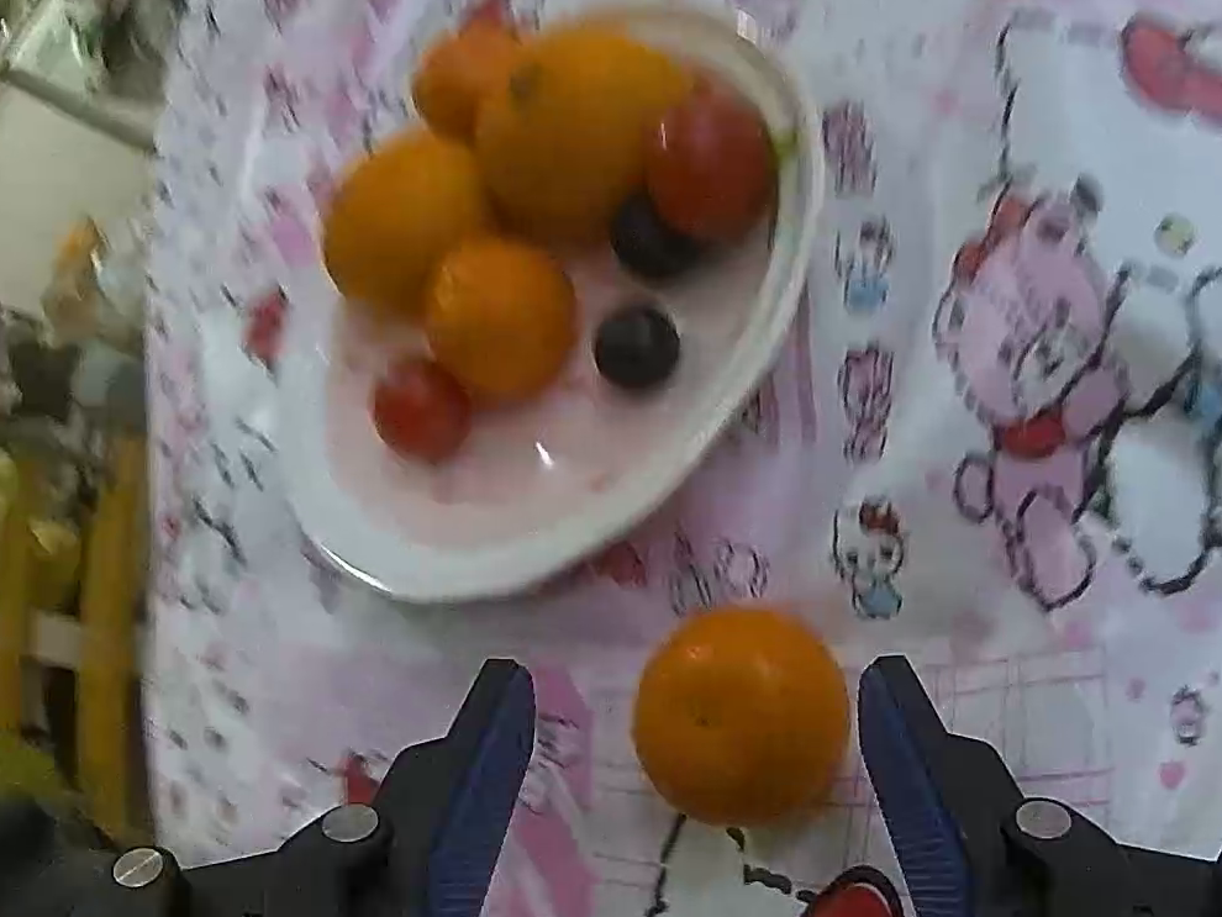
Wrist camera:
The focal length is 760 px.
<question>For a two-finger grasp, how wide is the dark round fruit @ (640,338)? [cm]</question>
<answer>Roughly 2.3 cm.</answer>
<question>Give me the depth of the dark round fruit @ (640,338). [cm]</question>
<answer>Roughly 19.0 cm.</answer>
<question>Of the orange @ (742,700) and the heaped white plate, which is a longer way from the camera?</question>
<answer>The heaped white plate.</answer>
